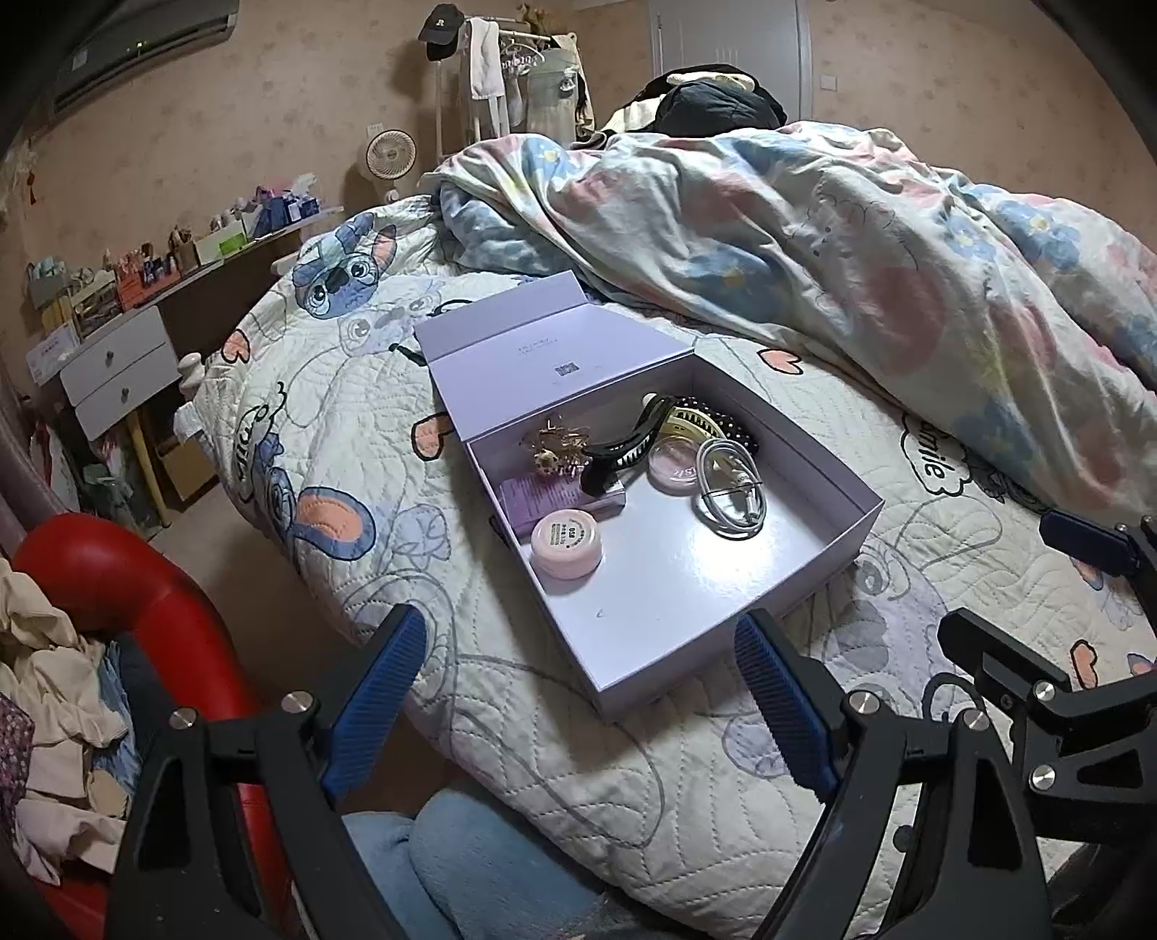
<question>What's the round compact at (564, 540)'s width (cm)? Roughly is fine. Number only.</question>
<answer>5</answer>
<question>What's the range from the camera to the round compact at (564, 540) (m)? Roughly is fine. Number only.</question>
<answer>0.30</answer>
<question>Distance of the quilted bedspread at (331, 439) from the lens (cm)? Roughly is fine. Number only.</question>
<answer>41</answer>
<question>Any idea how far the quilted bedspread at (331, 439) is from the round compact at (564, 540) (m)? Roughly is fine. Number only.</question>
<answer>0.28</answer>
